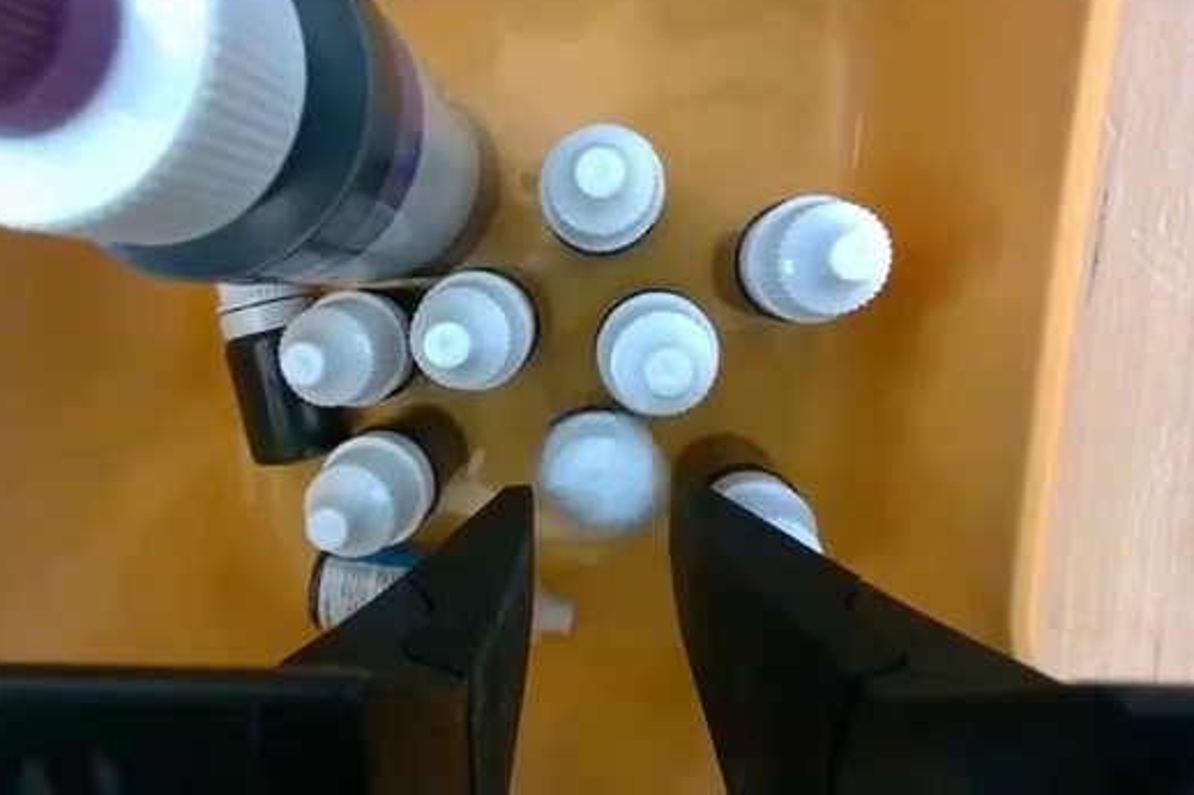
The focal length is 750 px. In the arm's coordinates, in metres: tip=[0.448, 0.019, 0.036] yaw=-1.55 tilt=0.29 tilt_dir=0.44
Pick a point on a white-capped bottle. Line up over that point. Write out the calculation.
White-capped bottle: at (598, 471)
Where the gripper would land: (581, 511)
Error right in the picture ≈ 0.003 m
Error up in the picture ≈ 0.006 m
Picture right, in the arm's axes = (cos(yaw), sin(yaw)) = (cos(-1.55), sin(-1.55)) = (0.021, -1.000)
Picture up, in the arm's axes = (-sin(yaw), cos(yaw)) = (1.000, 0.021)
Move = error right × picture right + error up × picture up = 0.003 × (0.021, -1.000) + 0.006 × (1.000, 0.021) = (0.006, -0.003) m
New position = tip + move = (0.448, 0.019) + (0.006, -0.003) = (0.454, 0.016) m
Length of the move = √(0.006² + (-0.003)²) = 0.007 m
Lined up already (within 0.02 m)? 0.007 < 0.02, so yes
